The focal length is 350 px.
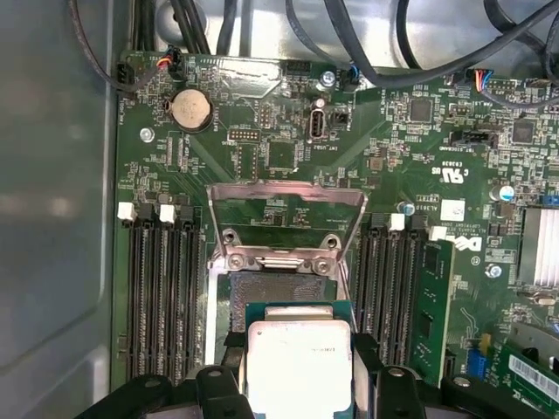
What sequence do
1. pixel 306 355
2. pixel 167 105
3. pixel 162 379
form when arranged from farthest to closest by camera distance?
1. pixel 167 105
2. pixel 306 355
3. pixel 162 379

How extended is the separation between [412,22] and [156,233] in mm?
187

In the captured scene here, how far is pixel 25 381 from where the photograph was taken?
0.421 ft

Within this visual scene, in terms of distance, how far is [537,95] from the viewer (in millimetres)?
189

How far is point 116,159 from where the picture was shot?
7.30 inches

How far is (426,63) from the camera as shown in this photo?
19.9 cm

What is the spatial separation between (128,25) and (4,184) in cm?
12.4

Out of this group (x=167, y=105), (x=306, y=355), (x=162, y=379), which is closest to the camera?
(x=162, y=379)

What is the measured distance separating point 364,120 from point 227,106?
7.5cm

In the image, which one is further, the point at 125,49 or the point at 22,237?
the point at 125,49

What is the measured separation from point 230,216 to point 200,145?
0.137ft

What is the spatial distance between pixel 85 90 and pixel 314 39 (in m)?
0.125

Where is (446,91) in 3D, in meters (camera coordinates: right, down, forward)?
(0.092, -0.067, 0.188)

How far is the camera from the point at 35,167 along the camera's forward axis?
0.127 metres

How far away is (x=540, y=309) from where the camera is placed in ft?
0.647

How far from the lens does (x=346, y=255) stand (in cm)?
19.1

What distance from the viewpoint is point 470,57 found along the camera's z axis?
6.90 inches

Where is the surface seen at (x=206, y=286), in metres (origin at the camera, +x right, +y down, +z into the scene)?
(-0.040, 0.040, 0.190)

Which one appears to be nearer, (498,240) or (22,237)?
(22,237)

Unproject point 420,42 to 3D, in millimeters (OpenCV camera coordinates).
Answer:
(82, -99, 198)

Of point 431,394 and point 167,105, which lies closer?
point 431,394

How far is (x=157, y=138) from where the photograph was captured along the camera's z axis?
0.185 metres

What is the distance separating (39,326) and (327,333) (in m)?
0.113
